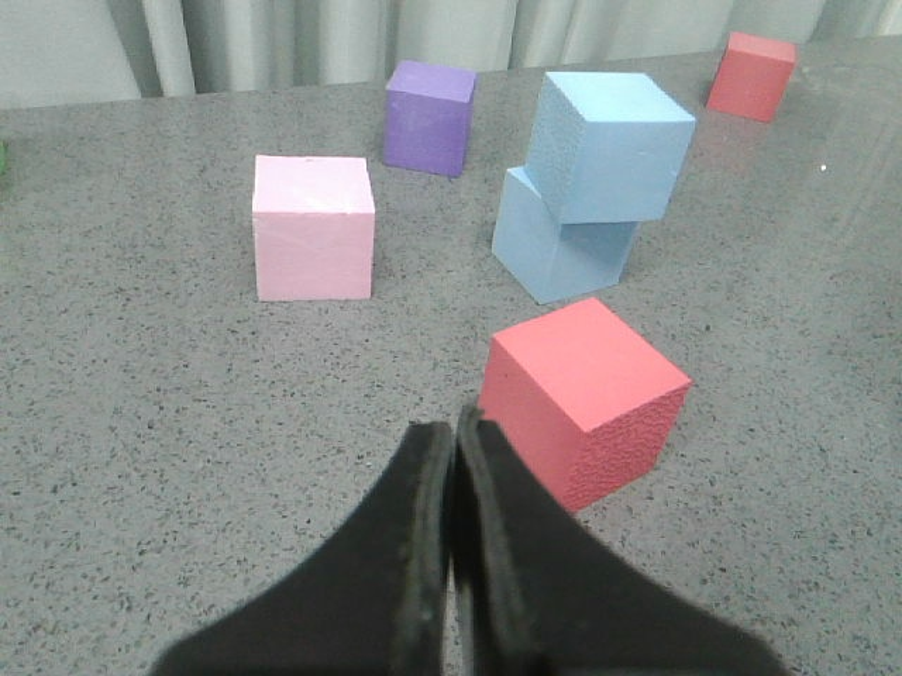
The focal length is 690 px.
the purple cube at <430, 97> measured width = 60 millimeters.
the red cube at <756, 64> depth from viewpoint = 649 millimeters.
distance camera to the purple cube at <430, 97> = 486 millimeters.
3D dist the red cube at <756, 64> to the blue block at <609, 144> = 396 millimeters.
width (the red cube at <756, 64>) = 62 millimeters.
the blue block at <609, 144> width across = 84 millimeters.
